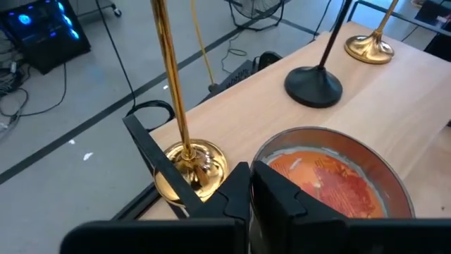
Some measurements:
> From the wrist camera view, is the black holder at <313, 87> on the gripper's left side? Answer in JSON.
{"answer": false}
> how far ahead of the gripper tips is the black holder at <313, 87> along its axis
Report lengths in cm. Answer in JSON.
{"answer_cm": 16.2}
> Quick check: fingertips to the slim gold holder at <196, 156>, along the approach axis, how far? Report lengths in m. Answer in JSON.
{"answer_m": 0.076}
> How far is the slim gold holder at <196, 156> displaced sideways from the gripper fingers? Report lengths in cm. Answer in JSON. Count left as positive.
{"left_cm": 3.6}
